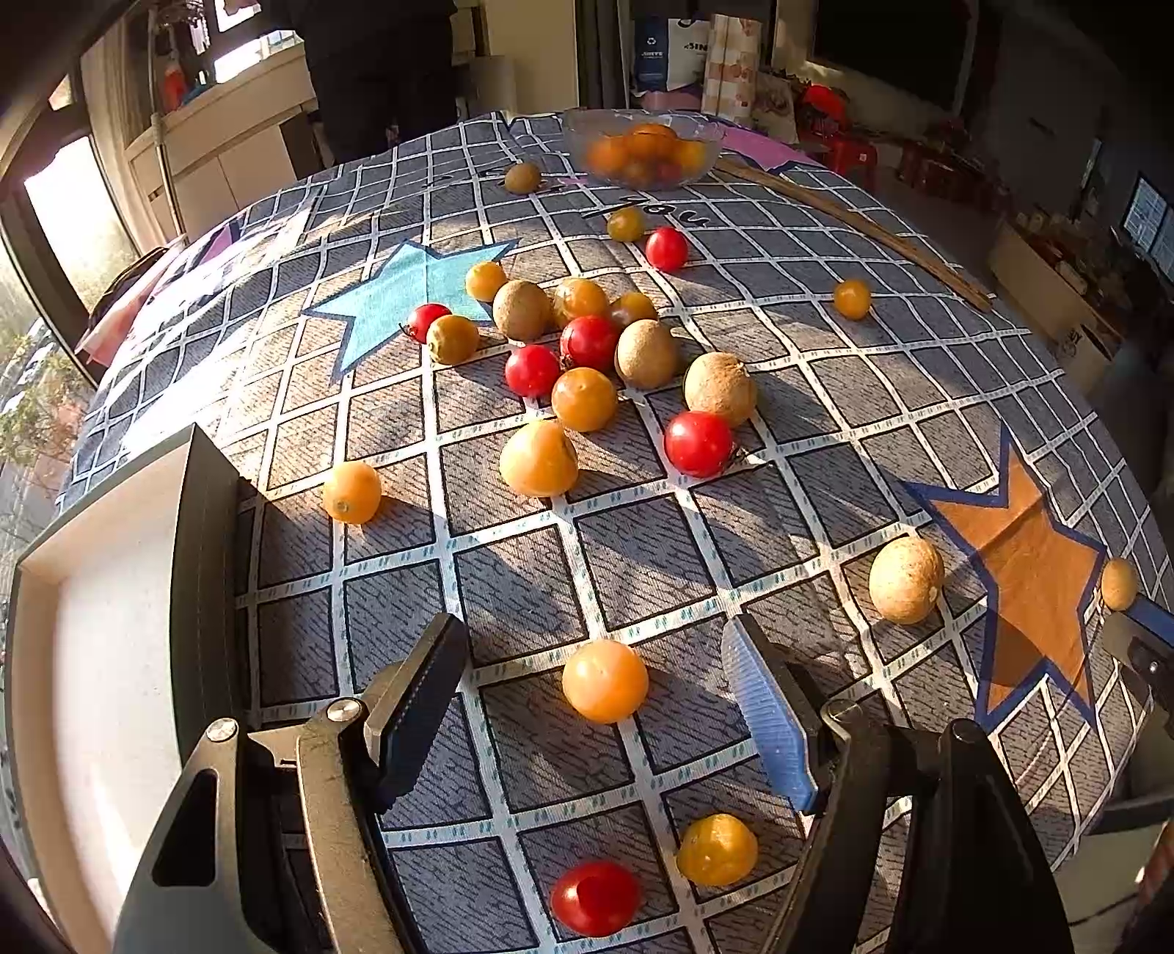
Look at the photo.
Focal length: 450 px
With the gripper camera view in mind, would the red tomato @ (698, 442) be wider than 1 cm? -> Yes
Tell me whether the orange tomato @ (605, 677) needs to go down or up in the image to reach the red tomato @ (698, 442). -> Up
